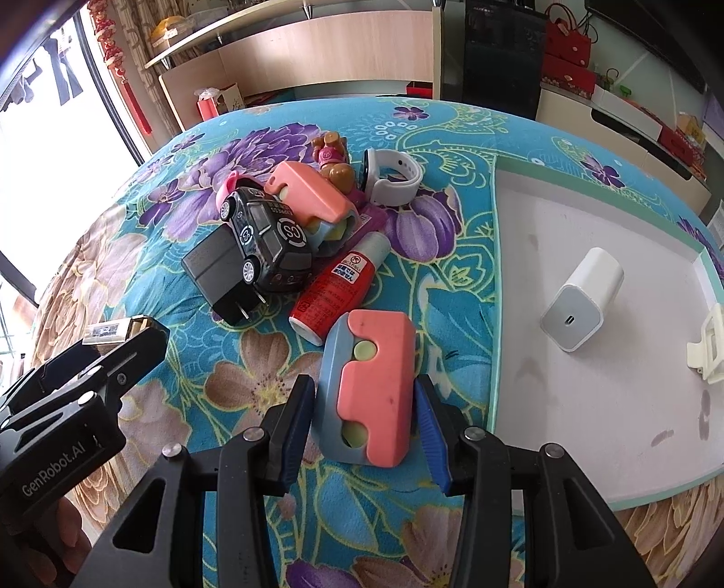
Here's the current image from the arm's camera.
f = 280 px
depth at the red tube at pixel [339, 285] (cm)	14
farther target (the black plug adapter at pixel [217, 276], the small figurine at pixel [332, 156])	small figurine
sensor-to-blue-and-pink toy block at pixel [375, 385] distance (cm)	11
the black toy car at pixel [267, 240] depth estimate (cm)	12
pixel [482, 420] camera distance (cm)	11
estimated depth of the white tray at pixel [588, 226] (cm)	16
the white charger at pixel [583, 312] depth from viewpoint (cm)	10
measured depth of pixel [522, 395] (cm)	11
